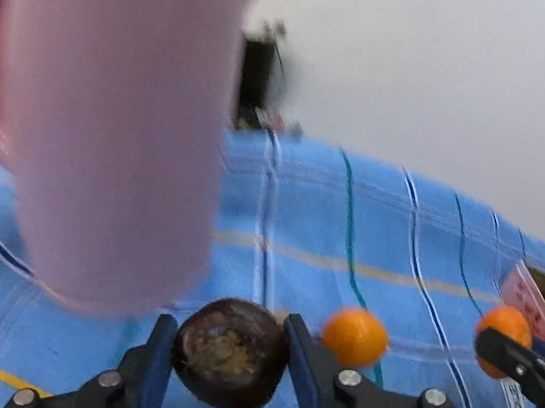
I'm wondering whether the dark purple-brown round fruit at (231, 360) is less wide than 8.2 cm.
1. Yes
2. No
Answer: 1
